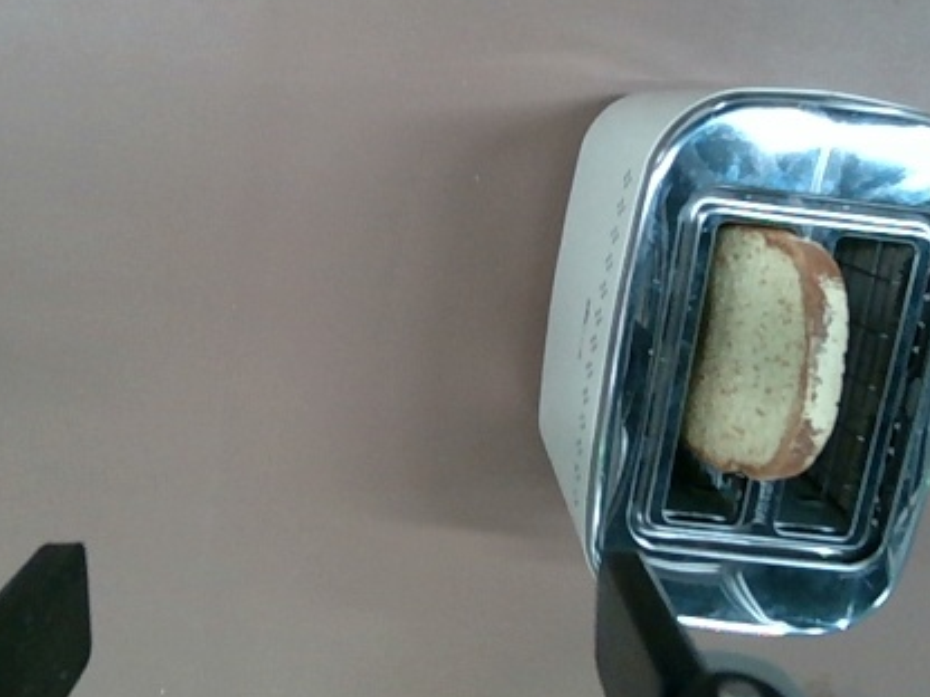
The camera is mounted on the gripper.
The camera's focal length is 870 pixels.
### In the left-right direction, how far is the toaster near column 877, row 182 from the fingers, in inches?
8in right

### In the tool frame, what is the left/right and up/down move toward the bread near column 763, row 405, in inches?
6in right / 1in down

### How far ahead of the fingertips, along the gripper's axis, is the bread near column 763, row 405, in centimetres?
~18cm

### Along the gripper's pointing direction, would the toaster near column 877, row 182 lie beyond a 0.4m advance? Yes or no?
no

